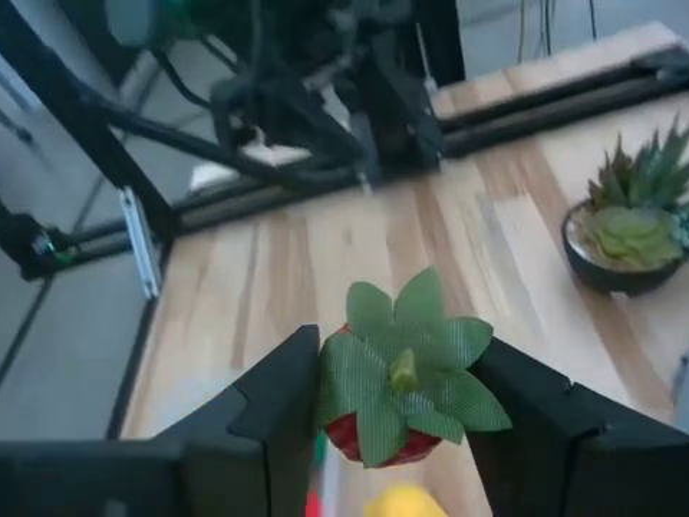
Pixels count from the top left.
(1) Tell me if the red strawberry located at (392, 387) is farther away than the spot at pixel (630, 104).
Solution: No.
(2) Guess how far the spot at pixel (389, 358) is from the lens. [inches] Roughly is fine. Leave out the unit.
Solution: 3
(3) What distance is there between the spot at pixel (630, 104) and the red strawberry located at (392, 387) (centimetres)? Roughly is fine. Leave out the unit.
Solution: 65
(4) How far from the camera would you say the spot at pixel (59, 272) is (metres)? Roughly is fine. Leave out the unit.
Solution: 0.76
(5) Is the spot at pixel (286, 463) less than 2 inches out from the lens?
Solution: No.
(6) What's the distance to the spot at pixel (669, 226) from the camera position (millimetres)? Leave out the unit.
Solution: 368
